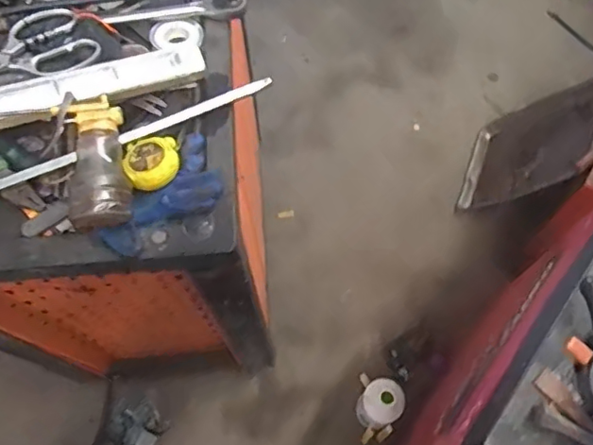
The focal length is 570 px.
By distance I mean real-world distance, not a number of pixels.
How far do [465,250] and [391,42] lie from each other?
830 millimetres

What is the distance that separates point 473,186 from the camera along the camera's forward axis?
176.3 centimetres

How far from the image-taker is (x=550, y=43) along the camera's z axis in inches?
78.01

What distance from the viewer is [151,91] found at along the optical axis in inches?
29.17

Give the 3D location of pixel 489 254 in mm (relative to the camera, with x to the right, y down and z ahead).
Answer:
(549, 91, 1600)

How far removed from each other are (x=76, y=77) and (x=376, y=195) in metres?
1.26

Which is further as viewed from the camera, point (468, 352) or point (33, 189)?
point (468, 352)

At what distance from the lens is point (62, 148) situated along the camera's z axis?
0.70m

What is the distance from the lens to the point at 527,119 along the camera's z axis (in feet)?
5.55

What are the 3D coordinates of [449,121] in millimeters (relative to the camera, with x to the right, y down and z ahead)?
(515, -339, 1882)

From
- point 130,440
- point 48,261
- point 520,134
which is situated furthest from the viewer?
point 520,134

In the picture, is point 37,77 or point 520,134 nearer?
point 37,77

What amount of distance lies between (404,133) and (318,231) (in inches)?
17.18

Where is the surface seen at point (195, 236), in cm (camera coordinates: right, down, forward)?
(-11.5, 1.6, 65.7)

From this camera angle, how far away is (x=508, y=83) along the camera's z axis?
193.4 cm

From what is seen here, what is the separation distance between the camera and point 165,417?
1492 mm

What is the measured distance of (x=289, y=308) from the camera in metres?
1.70

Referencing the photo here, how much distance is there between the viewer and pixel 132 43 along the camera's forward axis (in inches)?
30.25

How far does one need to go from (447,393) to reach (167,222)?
3.579 ft

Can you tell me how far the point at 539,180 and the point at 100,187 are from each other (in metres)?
1.29

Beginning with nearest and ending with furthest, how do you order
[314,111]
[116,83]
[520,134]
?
[116,83], [520,134], [314,111]

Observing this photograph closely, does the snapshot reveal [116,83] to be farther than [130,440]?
No

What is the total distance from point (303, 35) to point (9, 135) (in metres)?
1.54
